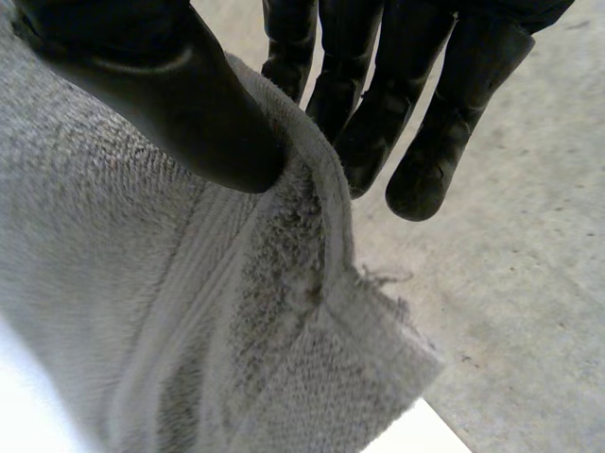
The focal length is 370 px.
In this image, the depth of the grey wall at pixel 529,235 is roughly 55 centimetres.
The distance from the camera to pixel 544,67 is 53 centimetres.
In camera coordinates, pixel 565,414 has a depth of 53 centimetres.
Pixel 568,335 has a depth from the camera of 53 centimetres.
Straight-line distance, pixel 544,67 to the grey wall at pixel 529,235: 24 centimetres.
